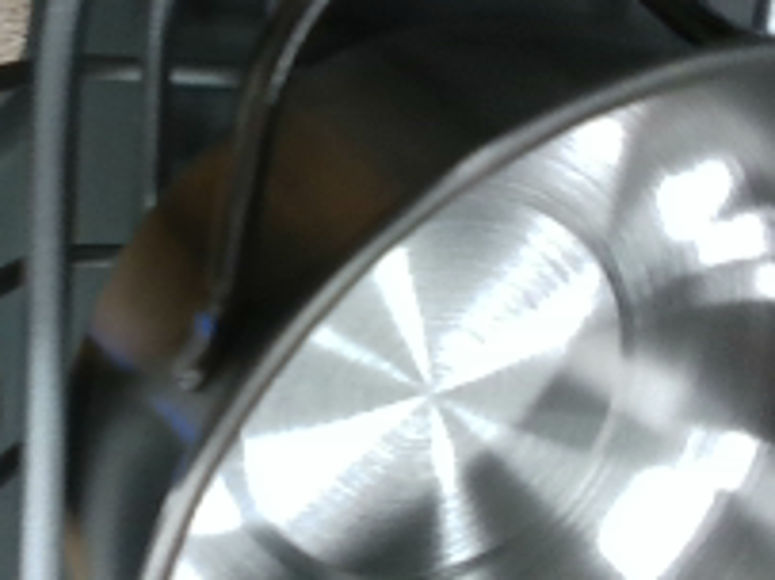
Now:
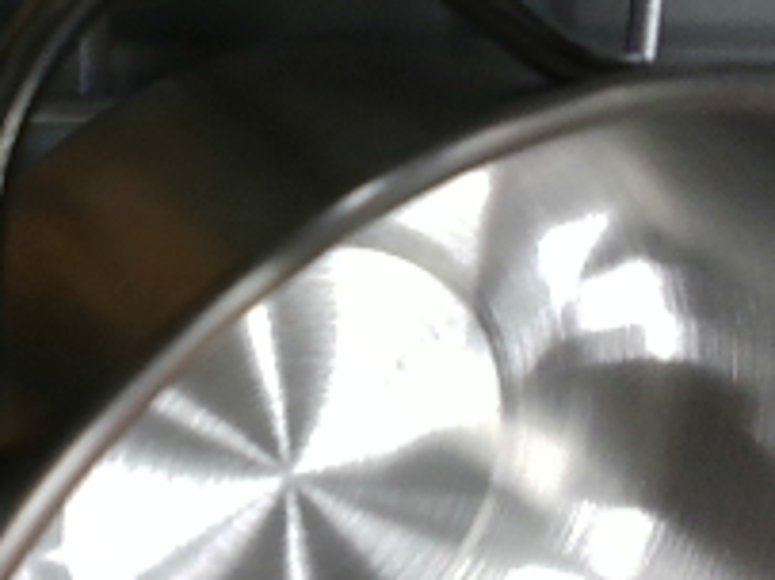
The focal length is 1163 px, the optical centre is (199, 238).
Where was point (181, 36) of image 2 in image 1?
[346, 21]
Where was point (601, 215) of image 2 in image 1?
[723, 184]
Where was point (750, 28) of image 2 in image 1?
out of view
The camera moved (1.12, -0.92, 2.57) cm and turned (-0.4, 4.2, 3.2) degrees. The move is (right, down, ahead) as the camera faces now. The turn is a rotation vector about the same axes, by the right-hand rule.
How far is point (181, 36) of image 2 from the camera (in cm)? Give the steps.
In image 1: (346, 21)
Lens distortion: small
With the camera's turn undone = (346, 21) rotated by (0.4, -4.2, -3.2) degrees = (248, 8)
Disparity in x = 248 - 181 = 67 px
Pixels from centre = 248 - 199 = 49 px
Depth = (focal length × move right - pixels from centre × move ahead) / disparity = (1163 × 1.12 - 49 × 2.57) / 67 = (1302.56 - 125.93) / 67 = 1176.63 / 67 = 17.6 cm
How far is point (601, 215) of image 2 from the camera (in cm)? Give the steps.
In image 1: (723, 184)
Lens distortion: small
With the camera's turn undone = (723, 184) rotated by (0.4, -4.2, -3.2) degrees = (620, 152)
Disparity in y = 152 - 215 = -63 px
Pixels from centre = 152 - 238 = -86 px
Depth = (focal length × move down - pixels from centre × move ahead) / disparity = (1163 × (-0.92) - (-86) × 2.57) / (-63) = (-1069.96 - (-221.02)) / (-63) = -848.94 / (-63) = 13.5 cm
